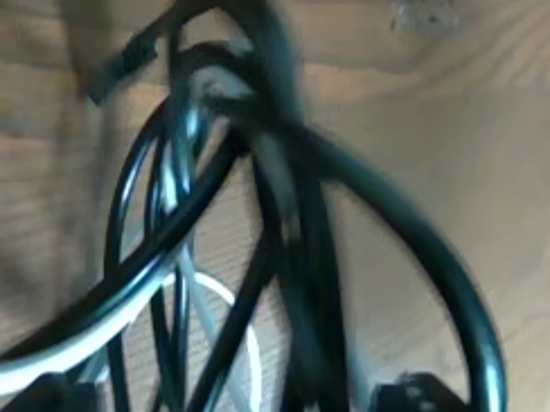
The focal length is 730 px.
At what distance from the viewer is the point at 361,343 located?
0.421 m

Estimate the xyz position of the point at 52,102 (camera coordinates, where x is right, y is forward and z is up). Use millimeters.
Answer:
(-64, 205, 30)

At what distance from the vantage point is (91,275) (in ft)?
0.771

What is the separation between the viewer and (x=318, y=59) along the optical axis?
1.021 feet

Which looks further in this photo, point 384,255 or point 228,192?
point 384,255

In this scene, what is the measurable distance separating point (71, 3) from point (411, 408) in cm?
15.6

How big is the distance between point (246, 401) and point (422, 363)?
22.0cm

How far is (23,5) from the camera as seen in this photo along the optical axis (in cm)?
18.9

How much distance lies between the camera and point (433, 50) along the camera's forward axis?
0.402 metres

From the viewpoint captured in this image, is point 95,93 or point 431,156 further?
point 431,156

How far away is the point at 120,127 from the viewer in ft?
0.752

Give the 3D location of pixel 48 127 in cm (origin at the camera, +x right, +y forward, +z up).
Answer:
(-6.5, 20.6, 2.3)

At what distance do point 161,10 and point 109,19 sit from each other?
2.2 cm

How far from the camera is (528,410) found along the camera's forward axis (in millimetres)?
810

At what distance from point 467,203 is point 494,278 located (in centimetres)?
12.0

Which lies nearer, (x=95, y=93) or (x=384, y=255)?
(x=95, y=93)

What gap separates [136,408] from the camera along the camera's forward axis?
271 millimetres
